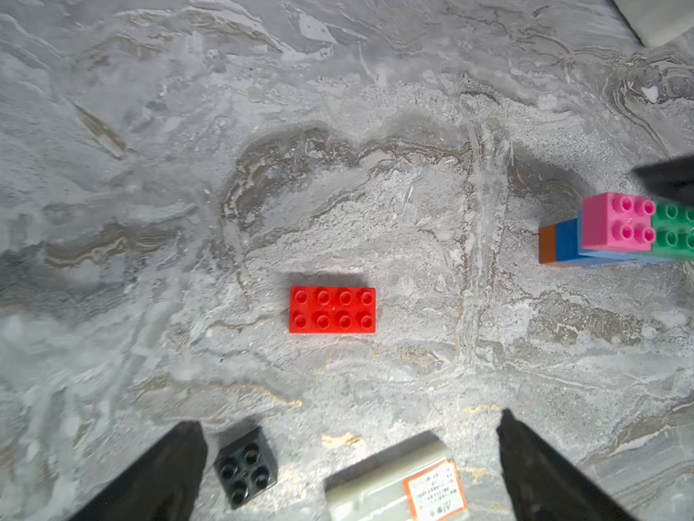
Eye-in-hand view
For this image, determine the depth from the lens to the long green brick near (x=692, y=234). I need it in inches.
About 8.2 in.
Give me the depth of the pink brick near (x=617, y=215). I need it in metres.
About 0.203 m.
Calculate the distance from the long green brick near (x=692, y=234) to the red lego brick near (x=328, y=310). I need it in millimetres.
About 241 mm.
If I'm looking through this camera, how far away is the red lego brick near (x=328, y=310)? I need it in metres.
About 0.238 m.
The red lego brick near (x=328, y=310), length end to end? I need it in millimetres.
About 62 mm.
